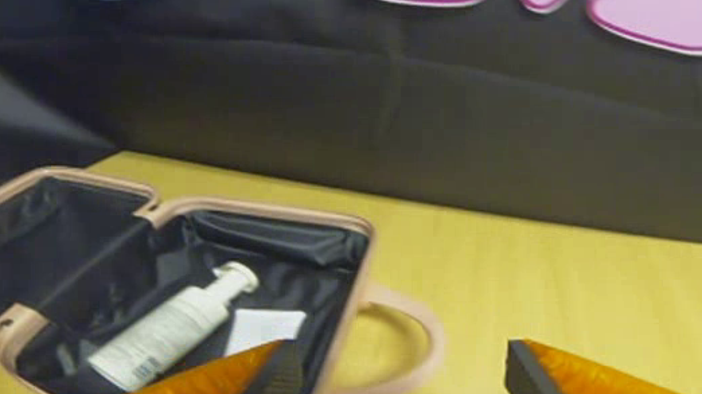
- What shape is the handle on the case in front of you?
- A curved loop
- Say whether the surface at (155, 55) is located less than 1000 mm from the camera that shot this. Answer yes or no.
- yes
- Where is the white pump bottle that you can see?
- It is lying inside the open case, next to a small white item.
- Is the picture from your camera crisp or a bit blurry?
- A bit blurry
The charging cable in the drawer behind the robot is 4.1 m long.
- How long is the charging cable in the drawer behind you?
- 4.1 m
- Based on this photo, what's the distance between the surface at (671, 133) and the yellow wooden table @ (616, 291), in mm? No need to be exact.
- distance from the surface at (671, 133) to the yellow wooden table @ (616, 291) is roughly 219 mm
